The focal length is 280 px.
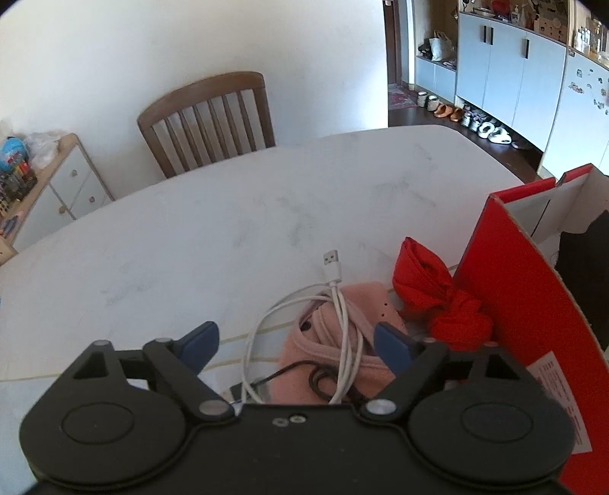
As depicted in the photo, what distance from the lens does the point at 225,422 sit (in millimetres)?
55

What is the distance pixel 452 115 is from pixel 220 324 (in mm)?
2457

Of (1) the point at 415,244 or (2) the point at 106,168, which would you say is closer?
(1) the point at 415,244

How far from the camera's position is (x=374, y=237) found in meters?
0.284

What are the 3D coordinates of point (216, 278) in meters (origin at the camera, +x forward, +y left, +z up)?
(0.281, 0.085, -0.019)

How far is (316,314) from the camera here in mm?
219

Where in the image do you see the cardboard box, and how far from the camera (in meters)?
[525, 289], 0.130 meters

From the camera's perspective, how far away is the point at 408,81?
91.45 inches

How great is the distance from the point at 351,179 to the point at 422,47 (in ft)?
8.989

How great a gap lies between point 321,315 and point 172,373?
0.154 meters

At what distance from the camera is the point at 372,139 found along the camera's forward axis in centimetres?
40.8

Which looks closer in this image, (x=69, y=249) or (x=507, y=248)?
(x=507, y=248)

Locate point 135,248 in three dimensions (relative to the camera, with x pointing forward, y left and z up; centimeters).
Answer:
(33.3, 21.9, 1.5)

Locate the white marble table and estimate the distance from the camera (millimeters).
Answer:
[228,228], 325 millimeters

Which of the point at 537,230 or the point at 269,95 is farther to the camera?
the point at 269,95

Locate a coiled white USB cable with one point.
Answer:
[335,300]

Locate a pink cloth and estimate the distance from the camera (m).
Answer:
(335, 342), 0.196 m

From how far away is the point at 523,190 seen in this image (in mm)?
155

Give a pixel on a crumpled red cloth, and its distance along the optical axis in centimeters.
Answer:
[437, 297], 19.5 centimeters

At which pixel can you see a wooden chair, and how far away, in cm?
(209, 122), 89.1 cm

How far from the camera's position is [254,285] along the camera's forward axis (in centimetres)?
26.9

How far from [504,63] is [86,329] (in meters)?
2.377

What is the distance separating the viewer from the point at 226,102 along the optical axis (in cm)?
85.1
